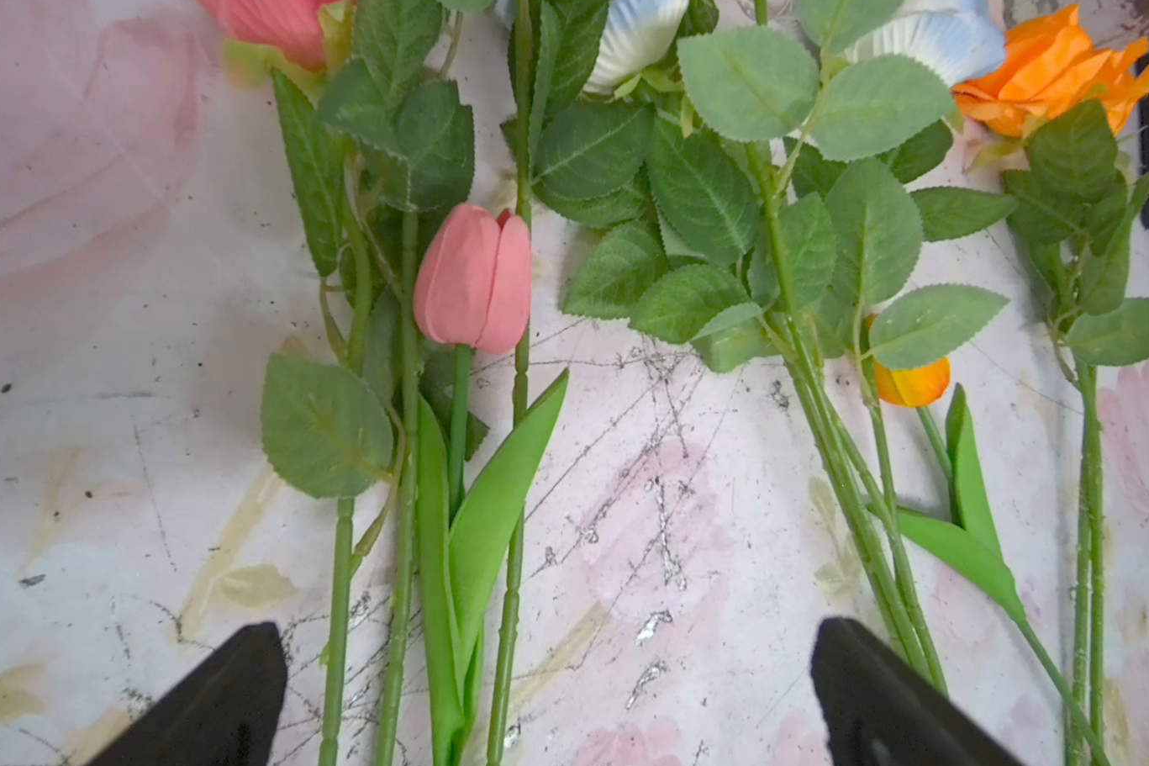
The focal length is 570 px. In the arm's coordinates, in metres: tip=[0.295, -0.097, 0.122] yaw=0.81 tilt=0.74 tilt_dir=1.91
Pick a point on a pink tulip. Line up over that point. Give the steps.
Pink tulip: pixel (476, 282)
Going straight down, the gripper lands at: (440, 557)
Offset right in the picture ≈ 0.004 m
Offset up in the picture ≈ 0.078 m
Picture right, in the arm's axes = (cos(yaw), sin(yaw)) = (cos(0.81), sin(0.81)) = (0.689, 0.724)
Picture up, in the arm's axes = (-sin(yaw), cos(yaw)) = (-0.724, 0.689)
Move = offset right × picture right + offset up × picture up = 0.004 × (0.689, 0.724) + 0.078 × (-0.724, 0.689) = (-0.054, 0.057) m
Target = tip + move = (0.295, -0.097) + (-0.054, 0.057) = (0.241, -0.040) m
Length of the move = √((-0.054)² + 0.057²) = 0.079 m
Lined up before the move (within 0.02 m)? 0.079 ≥ 0.02, so no
